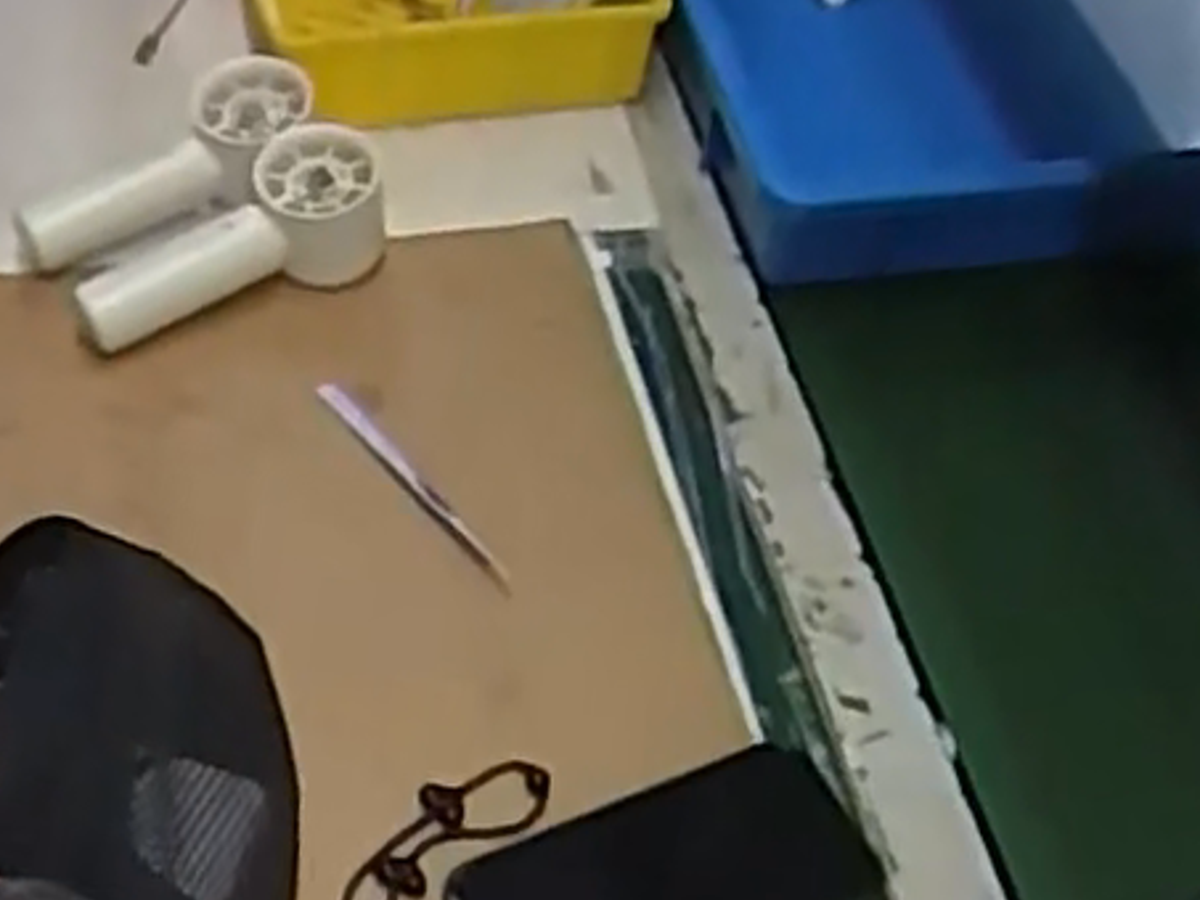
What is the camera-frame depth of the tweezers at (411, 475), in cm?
73.5
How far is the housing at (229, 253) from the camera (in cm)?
78.1
